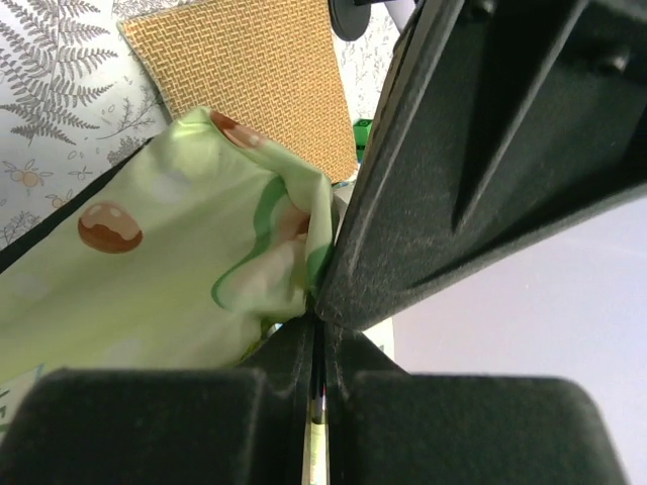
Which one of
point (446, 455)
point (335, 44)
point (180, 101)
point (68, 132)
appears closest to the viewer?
point (446, 455)

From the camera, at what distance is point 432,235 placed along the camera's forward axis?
3.55 inches

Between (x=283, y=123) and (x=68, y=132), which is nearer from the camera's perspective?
(x=68, y=132)

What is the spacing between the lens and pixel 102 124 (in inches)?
14.97

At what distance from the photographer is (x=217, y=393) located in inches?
1.30

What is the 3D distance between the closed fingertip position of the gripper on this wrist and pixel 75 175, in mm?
333

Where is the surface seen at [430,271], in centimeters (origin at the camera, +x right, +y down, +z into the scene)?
(2.5, 0.6, 9.3)

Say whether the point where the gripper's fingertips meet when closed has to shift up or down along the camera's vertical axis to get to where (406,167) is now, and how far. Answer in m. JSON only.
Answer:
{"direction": "up", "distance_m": 0.036}

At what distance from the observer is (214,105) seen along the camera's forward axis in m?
0.459

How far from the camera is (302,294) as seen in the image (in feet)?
0.370

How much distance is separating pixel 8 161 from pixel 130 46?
0.505ft

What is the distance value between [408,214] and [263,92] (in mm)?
483

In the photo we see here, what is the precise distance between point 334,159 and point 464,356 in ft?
1.286

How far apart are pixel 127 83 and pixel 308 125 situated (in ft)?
0.927

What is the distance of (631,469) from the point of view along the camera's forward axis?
506 mm

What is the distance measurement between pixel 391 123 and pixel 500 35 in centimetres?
2.7

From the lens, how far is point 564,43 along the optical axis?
0.078 meters

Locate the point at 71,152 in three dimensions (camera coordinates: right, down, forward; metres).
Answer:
(-0.234, -0.088, 0.363)

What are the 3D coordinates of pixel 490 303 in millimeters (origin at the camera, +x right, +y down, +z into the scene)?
(265, 90, 629)

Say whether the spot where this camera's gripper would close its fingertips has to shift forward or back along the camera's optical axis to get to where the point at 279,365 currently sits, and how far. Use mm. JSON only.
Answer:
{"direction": "back", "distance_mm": 70}

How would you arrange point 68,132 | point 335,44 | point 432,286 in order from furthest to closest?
point 335,44
point 68,132
point 432,286

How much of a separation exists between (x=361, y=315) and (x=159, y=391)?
0.222 feet

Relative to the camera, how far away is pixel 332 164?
692mm

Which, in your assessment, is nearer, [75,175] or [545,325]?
[75,175]

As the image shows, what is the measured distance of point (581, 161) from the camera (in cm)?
8.7

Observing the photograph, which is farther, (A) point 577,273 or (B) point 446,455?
(A) point 577,273

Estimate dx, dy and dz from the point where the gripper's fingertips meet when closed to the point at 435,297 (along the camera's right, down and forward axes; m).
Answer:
(0.191, 0.067, 0.527)
